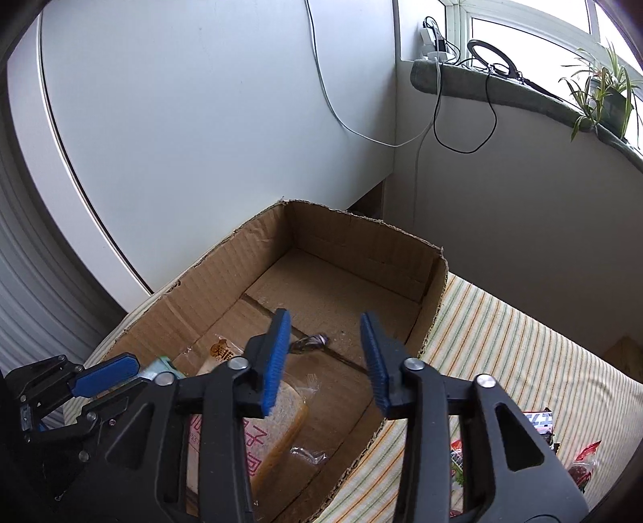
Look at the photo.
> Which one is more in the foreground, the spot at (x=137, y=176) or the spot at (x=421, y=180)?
the spot at (x=137, y=176)
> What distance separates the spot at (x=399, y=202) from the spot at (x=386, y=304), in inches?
20.9 inches
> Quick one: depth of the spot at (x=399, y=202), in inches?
26.8 inches
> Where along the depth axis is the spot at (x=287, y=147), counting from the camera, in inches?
13.4 inches
